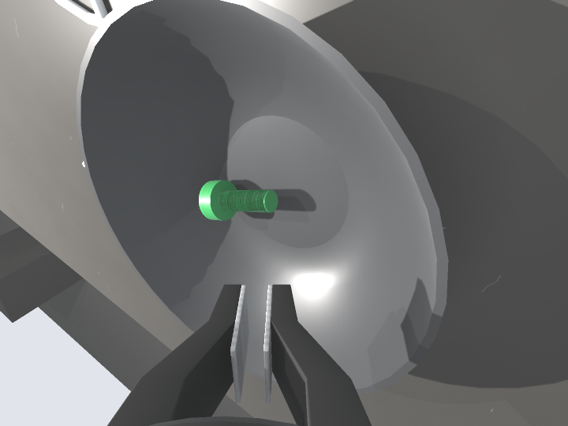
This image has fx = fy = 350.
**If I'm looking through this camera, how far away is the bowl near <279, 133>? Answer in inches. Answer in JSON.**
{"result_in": 6.8}

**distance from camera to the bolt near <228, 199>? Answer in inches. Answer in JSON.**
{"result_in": 7.4}

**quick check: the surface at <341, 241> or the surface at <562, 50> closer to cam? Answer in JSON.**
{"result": "surface at <562, 50>"}

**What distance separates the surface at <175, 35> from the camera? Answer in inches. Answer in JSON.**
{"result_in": 5.4}

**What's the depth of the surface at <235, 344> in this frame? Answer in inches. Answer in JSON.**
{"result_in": 3.7}

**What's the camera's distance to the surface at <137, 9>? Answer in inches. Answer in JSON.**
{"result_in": 4.6}

